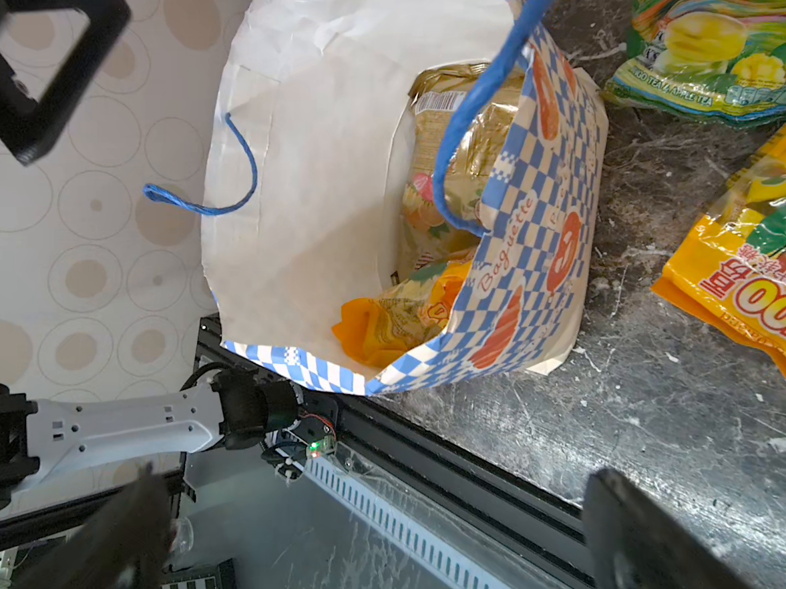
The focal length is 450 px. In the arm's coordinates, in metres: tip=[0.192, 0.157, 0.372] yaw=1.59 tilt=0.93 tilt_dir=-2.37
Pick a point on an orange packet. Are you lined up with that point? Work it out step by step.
Orange packet: pixel (391, 315)
Going straight down, the gripper lands at: (680, 361)
Error right in the image ~ -0.161 m
Error up in the image ~ 0.035 m
Image right, in the arm's axes = (cos(yaw), sin(yaw)) = (cos(1.59), sin(1.59)) = (-0.019, 1.000)
Image up, in the arm's axes = (-sin(yaw), cos(yaw)) = (-1.000, -0.019)
Move = error right * image right + error up * image up = -0.161 * (-0.019, 1.000) + 0.035 * (-1.000, -0.019) = (-0.032, -0.162) m
Goal = tip + move = (0.192, 0.157) + (-0.032, -0.162) = (0.160, -0.005) m
Length of the move = sqrt((-0.032)**2 + (-0.162)**2) = 0.165 m
Lined up (within 0.02 m)? 0.165 >= 0.02, so no
